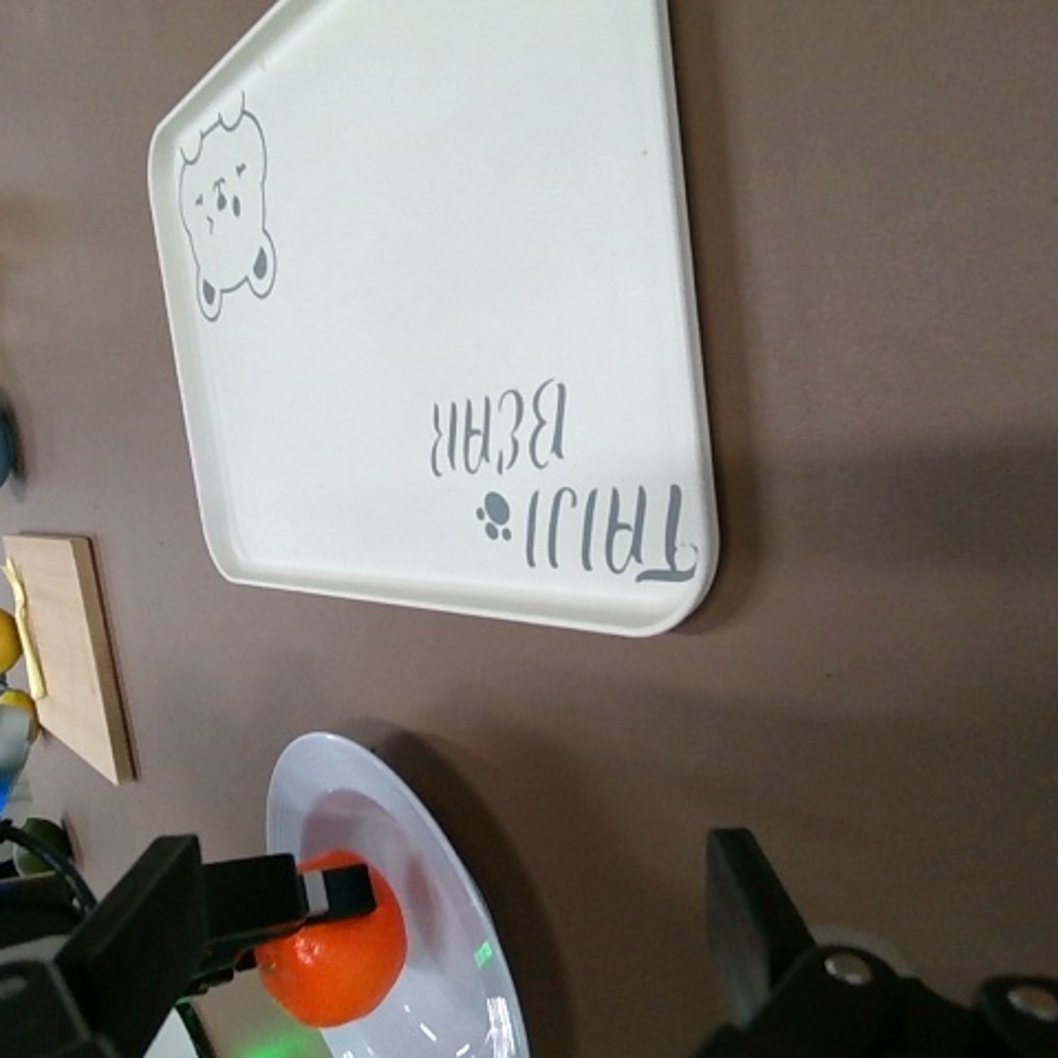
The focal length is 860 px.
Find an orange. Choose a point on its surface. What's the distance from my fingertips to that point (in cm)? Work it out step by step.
Where the fingertips would meet: pixel (458, 842), depth ≈ 16.4 cm
Orange: pixel (329, 970), depth ≈ 38.2 cm
Forward = object depth - fingertip depth = 38.2 - 16.4 = 21.8 cm
Right of the fingertips ≈ -7.3 cm
Down from the fingertips ≈ 13.8 cm
Total distance = sqrt(forward^2 + right^2 + down^2) = sqrt(21.8^2 + (-7.3)^2 + 13.8^2) = 26.8 cm
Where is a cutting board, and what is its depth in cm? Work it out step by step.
Location: (80, 710)
Opposite edges: (46, 535), (93, 766)
Apparent size = sqrt((93 - 46)^2 + (766 - 535)^2) = 236 px
True size ≈ 24.4 cm
Distance = focal length * true size / apparent size = 860 * 24.4 / 236 = 88.9 cm
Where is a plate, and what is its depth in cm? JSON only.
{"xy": [336, 799], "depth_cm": 43.4}
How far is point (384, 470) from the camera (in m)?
0.386
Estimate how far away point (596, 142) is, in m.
0.265
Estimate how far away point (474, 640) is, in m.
0.363
